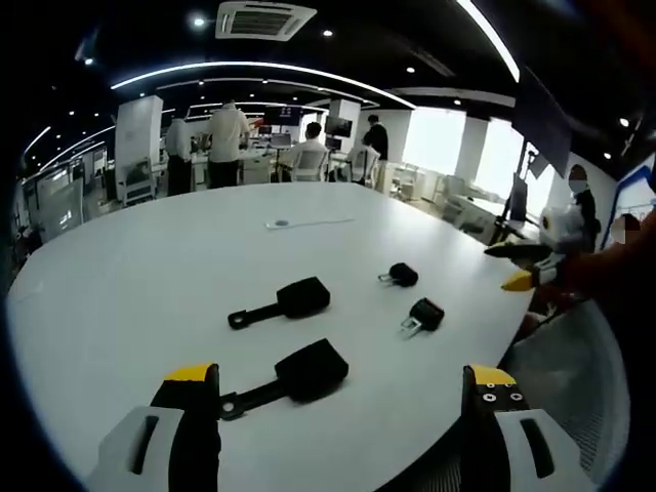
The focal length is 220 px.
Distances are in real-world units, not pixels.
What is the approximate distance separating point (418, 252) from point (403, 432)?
18.80 inches

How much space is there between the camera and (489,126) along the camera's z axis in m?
3.124

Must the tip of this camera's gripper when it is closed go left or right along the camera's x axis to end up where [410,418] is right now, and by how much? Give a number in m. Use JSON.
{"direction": "right", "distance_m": 0.081}

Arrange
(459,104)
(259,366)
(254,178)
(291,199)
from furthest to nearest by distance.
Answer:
(459,104) > (254,178) > (291,199) > (259,366)

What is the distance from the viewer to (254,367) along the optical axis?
0.234m

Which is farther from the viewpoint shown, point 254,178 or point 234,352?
point 254,178

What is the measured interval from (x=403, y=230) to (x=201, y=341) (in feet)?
2.169

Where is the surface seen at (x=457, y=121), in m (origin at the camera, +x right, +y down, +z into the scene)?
(2.712, -3.219, 3.632)

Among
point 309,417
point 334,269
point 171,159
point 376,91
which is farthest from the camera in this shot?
point 376,91

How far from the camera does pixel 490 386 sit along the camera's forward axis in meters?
0.069

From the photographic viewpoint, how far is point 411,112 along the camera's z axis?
14.462ft

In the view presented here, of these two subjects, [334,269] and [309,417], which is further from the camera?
[334,269]

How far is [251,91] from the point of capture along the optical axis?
4307 millimetres

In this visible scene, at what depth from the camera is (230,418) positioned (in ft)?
0.554

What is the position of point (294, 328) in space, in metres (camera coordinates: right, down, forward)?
(-0.064, 0.096, 0.302)

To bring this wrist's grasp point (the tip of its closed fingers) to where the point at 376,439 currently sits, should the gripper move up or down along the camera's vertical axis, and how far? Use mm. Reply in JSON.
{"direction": "down", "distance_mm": 132}

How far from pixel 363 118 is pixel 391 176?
3.192 m

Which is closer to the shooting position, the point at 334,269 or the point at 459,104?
the point at 334,269

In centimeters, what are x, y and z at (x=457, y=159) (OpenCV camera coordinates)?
(267.1, -231.8, 395.3)

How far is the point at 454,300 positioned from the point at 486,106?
5272 millimetres

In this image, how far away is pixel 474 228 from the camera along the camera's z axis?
2.075m

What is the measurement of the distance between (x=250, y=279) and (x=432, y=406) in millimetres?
361

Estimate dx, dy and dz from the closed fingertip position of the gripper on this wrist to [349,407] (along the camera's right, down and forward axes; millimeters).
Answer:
(8, 107, 93)

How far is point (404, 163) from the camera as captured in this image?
4.946 metres

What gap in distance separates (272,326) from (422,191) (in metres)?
4.605

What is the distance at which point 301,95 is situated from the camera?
5.112 m

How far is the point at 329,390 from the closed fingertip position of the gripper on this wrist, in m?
0.145
